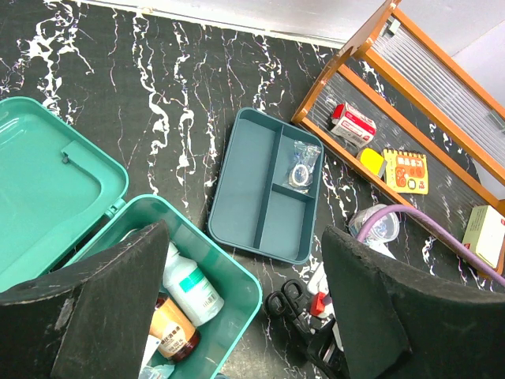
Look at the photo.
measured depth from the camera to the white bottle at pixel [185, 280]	34.8 centimeters
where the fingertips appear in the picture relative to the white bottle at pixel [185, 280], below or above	above
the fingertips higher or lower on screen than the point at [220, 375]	higher
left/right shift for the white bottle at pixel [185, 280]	6.8 centimeters to the left
